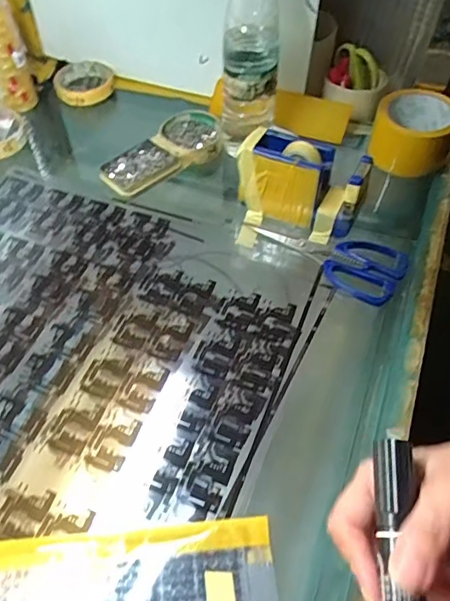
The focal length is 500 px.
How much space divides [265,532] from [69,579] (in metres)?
0.151

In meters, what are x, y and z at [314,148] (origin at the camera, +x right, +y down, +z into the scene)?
(0.094, -0.159, 0.551)

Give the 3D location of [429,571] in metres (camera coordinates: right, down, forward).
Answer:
(0.093, 0.122, 0.225)

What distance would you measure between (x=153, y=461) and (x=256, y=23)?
49.8cm

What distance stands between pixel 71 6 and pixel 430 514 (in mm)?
798

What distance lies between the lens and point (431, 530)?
235 millimetres

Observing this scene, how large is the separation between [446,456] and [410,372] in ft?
0.678

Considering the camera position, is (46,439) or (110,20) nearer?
(46,439)

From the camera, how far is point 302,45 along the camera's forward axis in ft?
2.228

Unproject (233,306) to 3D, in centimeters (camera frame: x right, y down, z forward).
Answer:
(0.9, 0.6, 52.1)

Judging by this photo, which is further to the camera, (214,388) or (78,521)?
(214,388)

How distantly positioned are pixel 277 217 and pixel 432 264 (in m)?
0.177

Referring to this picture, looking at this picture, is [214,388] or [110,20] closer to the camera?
[214,388]

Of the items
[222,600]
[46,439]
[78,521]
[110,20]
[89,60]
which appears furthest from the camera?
[89,60]

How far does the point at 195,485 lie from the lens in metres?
0.404

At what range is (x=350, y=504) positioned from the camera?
0.274 m

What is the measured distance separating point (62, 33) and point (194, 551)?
77.0cm

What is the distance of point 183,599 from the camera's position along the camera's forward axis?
0.351 metres

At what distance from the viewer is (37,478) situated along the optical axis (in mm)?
406

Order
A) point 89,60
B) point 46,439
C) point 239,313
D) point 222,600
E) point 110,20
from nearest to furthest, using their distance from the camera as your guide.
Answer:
point 222,600 → point 46,439 → point 239,313 → point 110,20 → point 89,60

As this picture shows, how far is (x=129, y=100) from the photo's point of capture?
79.7 centimetres

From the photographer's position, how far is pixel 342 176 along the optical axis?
0.816 m

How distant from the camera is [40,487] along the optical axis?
0.402m
